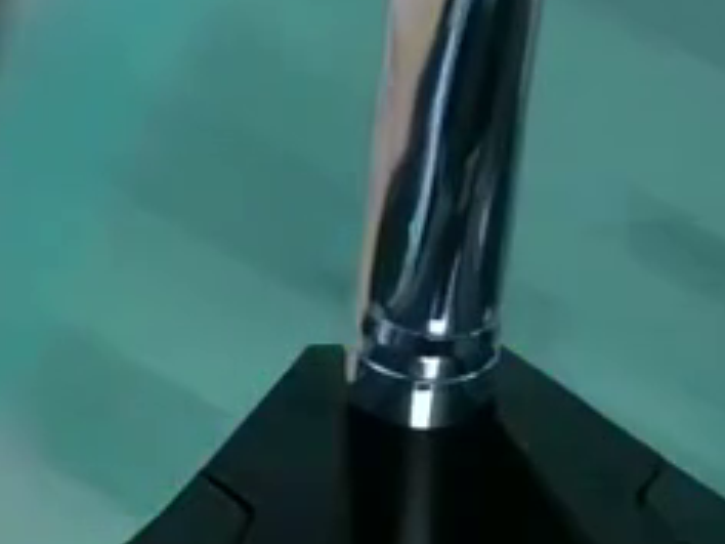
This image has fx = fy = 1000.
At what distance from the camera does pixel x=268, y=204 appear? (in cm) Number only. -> 21.9
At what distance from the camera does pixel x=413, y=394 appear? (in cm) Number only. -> 8.6
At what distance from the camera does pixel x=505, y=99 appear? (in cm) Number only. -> 8.0
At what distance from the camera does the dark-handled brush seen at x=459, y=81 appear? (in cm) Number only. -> 7.9
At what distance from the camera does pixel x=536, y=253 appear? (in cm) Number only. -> 21.2
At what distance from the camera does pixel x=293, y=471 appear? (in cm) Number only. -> 7.6
